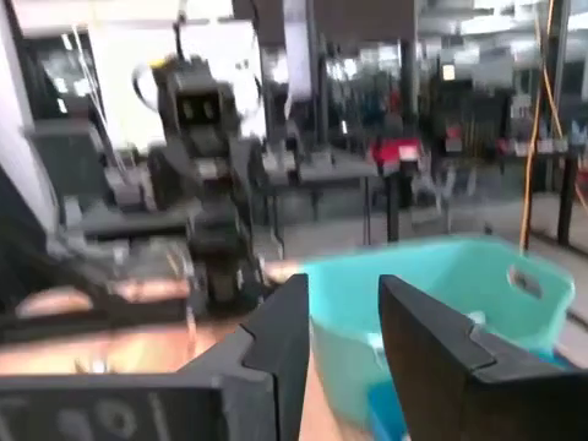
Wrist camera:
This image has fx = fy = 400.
Let me know the depth of pixel (266, 141). Roughly is fine. 16 inches
For this photo, is pixel (305, 304) or pixel (27, 373) closer to the camera? Pixel (305, 304)
Kindly provide the distance between pixel (266, 141) and pixel (27, 373). Roughly is fine. 17 inches
If you measured straight from pixel (331, 358) to pixel (305, 304) with a ruler, what would you get? Roughly is fine. 12 inches
Tell me the distance from the viewpoint to pixel (393, 348). Roughly is fine. 4 inches
Depth difference? pixel (338, 170) vs. pixel (485, 260). Roughly is fine. 20 inches
what depth is pixel (331, 358) at
Roughly is fine. 15 inches
